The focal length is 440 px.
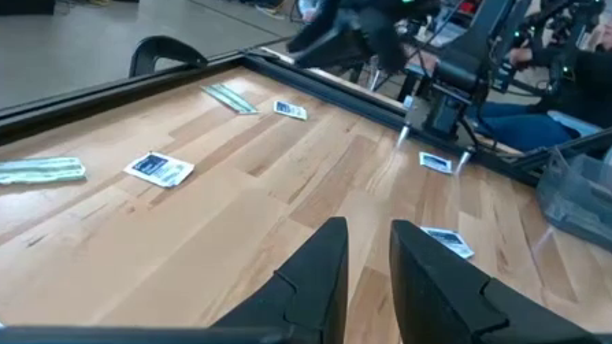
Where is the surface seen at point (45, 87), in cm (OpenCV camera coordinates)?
(-152.0, -49.9, 268.5)

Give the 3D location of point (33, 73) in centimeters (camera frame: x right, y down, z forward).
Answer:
(-164.8, -60.0, 278.2)

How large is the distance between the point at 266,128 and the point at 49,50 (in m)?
3.18

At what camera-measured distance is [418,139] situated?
2.445 ft

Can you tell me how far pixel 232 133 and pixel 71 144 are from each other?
178 mm

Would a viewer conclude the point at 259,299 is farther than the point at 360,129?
No

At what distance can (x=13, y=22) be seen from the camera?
3.42m

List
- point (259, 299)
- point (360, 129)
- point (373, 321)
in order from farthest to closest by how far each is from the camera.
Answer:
point (360, 129) → point (373, 321) → point (259, 299)

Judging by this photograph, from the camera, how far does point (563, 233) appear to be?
59.1 cm

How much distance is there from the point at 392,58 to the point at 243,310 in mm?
383

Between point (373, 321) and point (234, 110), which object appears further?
point (234, 110)

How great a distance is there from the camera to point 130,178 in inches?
15.97

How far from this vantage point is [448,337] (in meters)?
0.07

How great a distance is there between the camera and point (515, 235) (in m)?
0.54

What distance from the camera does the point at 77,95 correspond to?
0.48 m

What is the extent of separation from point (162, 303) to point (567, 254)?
49.1 cm

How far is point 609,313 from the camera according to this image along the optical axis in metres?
0.45
